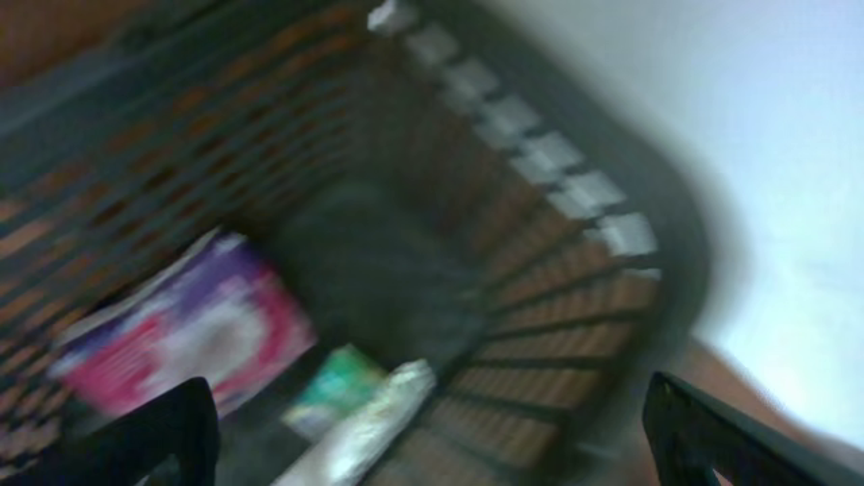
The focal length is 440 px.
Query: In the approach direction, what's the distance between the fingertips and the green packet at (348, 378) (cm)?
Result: The green packet at (348, 378) is 21.8 centimetres ahead.
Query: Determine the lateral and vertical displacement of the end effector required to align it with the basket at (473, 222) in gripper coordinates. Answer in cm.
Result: In the end effector's frame, pointing the fingers straight at the basket at (473, 222) calls for a shift of 3.5 centimetres to the right and 8.3 centimetres down.
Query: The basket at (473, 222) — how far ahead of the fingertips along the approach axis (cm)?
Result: The basket at (473, 222): 28.9 centimetres.
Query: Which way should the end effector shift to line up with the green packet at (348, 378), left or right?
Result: For the green packet at (348, 378), it's left.
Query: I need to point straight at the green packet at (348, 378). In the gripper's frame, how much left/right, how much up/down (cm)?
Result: Go 7.3 centimetres to the left and 20.0 centimetres down.
